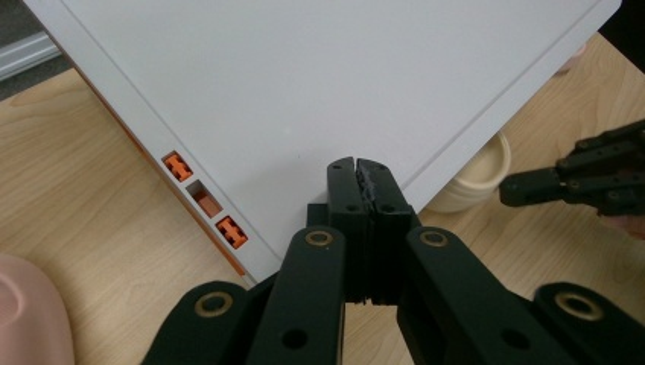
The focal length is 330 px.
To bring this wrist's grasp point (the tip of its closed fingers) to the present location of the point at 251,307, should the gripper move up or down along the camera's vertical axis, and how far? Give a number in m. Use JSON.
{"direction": "down", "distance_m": 0.021}

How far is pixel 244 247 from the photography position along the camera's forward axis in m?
0.093

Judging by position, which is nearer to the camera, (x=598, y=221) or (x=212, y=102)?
(x=212, y=102)

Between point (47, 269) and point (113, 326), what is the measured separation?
62 millimetres

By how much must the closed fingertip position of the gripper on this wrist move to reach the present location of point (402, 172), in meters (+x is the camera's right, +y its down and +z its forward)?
(0.019, -0.006, 0.007)

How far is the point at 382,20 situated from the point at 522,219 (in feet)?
0.896

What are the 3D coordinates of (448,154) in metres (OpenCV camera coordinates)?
(0.047, -0.011, 0.123)

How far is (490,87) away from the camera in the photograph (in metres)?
0.139

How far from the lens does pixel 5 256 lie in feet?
0.674

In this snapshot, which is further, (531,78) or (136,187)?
(136,187)

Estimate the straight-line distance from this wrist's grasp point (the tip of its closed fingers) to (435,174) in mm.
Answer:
32

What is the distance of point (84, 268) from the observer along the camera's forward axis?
0.237 metres

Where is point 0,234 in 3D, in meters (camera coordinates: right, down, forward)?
(-0.228, 0.037, 0.233)

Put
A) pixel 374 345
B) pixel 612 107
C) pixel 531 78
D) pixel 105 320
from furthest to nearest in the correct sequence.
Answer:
1. pixel 612 107
2. pixel 374 345
3. pixel 105 320
4. pixel 531 78

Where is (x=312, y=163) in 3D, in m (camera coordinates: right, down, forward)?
(-0.003, -0.006, 0.103)

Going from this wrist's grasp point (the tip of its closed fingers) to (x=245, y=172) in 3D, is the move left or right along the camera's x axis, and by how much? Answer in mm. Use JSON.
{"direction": "left", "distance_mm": 35}

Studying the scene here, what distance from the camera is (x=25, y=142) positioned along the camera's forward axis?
25.5 cm

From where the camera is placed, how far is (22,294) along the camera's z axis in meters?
0.195

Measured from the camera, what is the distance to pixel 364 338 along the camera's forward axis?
260mm

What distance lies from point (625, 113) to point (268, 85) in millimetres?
484

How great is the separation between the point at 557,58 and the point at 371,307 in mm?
209

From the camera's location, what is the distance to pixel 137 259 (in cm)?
24.5

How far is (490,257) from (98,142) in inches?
13.96

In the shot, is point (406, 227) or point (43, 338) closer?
point (406, 227)

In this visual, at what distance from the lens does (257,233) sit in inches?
3.98

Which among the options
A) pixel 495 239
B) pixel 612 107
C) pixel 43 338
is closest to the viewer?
pixel 43 338
